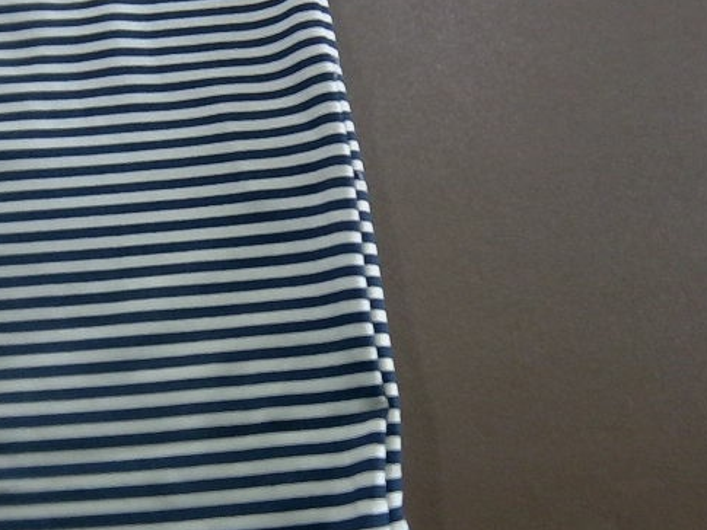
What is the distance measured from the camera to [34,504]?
0.537 feet

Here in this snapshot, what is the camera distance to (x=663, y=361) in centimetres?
18.5

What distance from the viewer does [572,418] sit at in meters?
0.179

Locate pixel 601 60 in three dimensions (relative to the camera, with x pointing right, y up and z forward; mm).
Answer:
(77, 64, 212)

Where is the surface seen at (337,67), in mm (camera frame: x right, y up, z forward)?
(-5, 59, 202)

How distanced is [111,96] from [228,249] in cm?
6.4

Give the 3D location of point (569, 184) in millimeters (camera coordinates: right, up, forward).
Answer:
(63, 24, 199)

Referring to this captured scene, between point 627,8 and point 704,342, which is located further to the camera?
point 627,8

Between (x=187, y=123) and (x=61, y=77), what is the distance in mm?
45

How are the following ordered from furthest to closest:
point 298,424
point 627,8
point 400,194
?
point 627,8 > point 400,194 > point 298,424

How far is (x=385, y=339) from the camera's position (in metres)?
0.177

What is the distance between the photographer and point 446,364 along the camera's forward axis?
18.2 cm

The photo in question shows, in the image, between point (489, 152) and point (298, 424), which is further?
point (489, 152)

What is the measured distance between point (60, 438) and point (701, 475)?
16.4 centimetres

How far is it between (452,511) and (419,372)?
0.036m

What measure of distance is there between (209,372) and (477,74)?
12.0 cm

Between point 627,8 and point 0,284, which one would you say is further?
point 627,8

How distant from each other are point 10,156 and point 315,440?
123mm

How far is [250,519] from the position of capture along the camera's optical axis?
6.42 inches

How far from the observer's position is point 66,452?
0.168 meters

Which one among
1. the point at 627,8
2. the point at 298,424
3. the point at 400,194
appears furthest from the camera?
the point at 627,8

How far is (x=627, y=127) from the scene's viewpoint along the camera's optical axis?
20.6cm

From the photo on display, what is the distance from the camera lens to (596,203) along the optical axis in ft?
0.649
